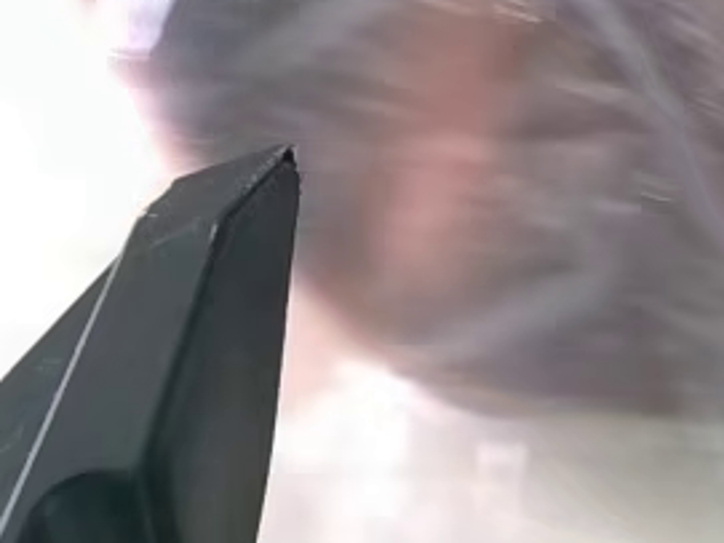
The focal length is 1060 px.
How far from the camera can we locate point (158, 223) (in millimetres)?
84

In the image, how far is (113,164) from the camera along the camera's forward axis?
0.170 metres

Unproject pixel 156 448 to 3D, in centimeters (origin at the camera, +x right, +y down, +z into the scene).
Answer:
(-1.2, 1.1, 6.7)

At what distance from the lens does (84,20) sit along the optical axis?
17.6cm

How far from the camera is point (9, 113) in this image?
0.170 metres

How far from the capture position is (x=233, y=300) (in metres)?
0.080

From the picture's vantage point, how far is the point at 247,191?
0.087m

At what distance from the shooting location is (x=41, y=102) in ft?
0.561

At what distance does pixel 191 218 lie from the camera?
0.083 metres

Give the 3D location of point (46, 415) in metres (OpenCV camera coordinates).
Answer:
(-0.020, 0.009, 0.069)

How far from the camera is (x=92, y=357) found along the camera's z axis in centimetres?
7.2
